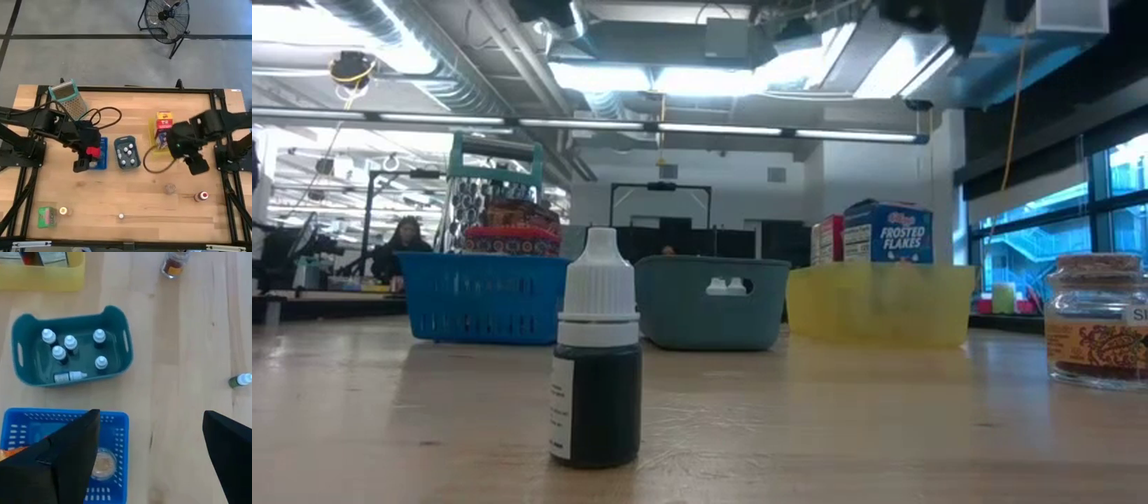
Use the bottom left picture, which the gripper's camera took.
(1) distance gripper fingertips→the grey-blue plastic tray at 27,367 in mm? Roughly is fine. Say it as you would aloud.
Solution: two hundred sixty-three millimetres
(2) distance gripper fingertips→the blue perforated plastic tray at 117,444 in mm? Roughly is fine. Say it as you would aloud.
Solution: two hundred twenty-two millimetres
